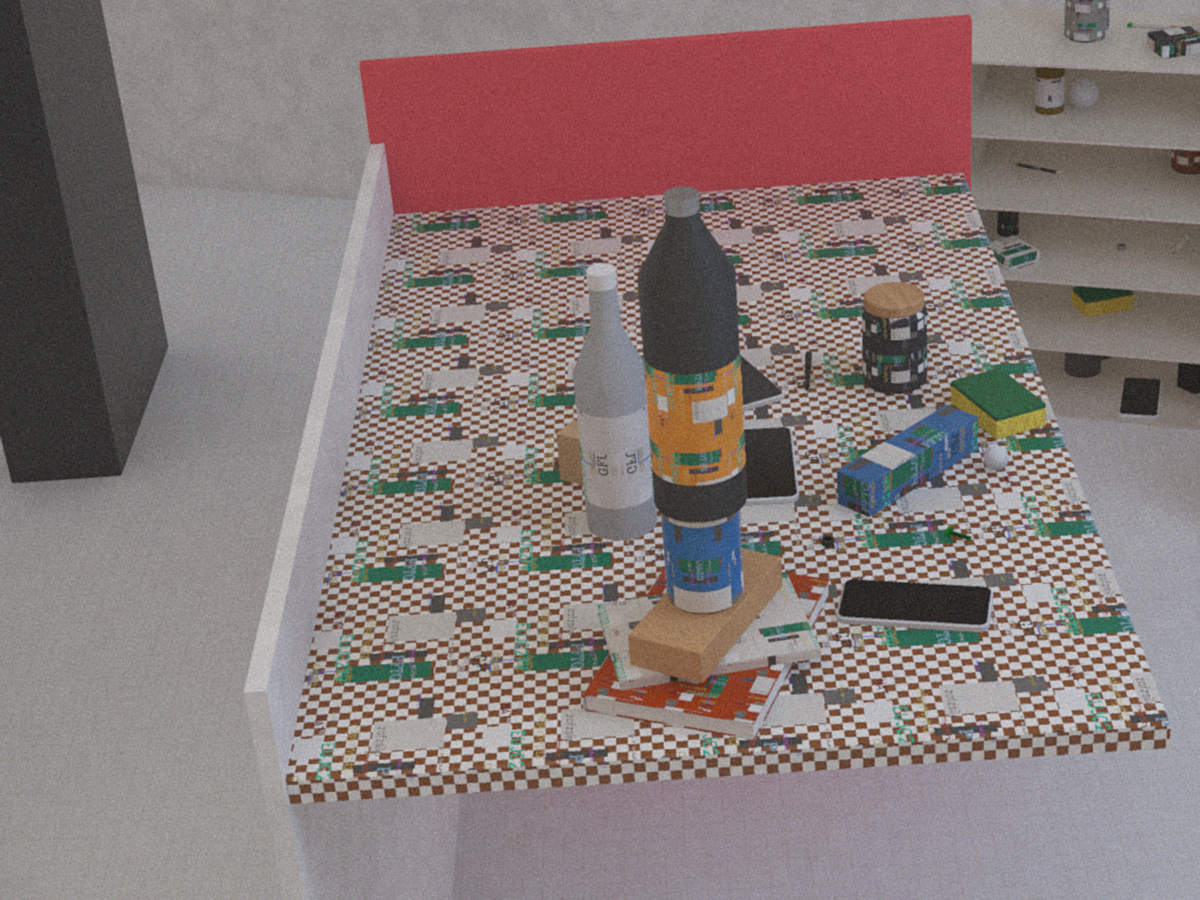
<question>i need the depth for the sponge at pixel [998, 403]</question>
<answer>Roughly 2.49 metres.</answer>
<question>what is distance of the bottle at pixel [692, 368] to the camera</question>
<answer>Roughly 1.97 metres.</answer>
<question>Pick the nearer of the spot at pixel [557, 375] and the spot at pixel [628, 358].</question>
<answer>The spot at pixel [628, 358].</answer>
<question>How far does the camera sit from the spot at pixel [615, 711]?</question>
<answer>Roughly 2.09 metres.</answer>
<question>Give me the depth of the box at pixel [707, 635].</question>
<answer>Roughly 2.08 metres.</answer>
